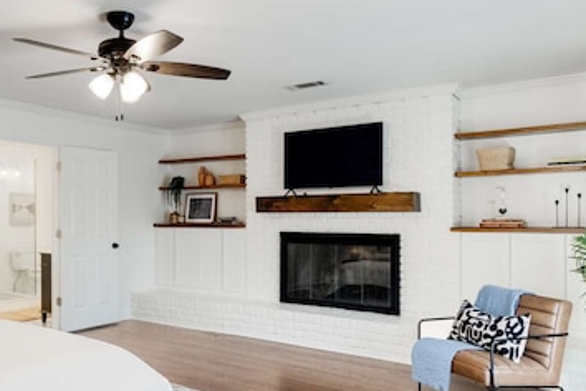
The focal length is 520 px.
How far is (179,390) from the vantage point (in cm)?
373

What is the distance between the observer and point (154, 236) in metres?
6.71

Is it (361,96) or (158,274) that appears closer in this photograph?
(361,96)

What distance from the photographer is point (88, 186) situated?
19.0ft

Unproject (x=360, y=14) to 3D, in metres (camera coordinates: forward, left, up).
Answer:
(3.19, -0.37, 1.05)

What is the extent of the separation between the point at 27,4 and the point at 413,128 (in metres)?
3.56

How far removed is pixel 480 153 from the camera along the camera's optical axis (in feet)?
16.5

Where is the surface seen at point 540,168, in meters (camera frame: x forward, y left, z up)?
(4.75, -2.02, 0.21)

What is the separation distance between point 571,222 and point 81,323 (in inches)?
195

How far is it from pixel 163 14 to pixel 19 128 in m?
2.93

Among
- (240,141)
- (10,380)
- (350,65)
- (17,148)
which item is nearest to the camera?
(10,380)

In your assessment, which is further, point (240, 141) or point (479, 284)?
point (240, 141)

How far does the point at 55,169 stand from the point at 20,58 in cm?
209

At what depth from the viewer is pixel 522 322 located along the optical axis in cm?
370

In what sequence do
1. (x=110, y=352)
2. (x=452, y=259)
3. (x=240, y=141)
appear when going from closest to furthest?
(x=110, y=352) < (x=452, y=259) < (x=240, y=141)

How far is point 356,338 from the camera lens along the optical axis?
198 inches

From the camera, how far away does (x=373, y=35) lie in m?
3.57

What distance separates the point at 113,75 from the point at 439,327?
3.10 m

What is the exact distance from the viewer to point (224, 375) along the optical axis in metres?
4.18

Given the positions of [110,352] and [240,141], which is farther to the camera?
[240,141]

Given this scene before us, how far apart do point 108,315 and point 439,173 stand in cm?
401

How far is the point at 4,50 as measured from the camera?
342cm

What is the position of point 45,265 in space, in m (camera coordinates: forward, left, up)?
(6.14, 3.14, -0.89)
